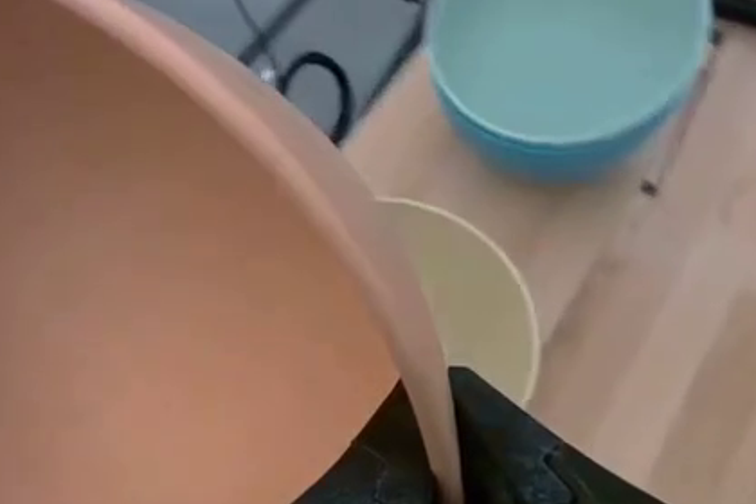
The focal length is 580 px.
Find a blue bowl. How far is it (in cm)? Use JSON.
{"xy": [567, 45], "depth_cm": 34.8}
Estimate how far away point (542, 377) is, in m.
0.485
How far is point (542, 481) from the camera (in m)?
0.065
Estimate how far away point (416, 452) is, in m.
0.072
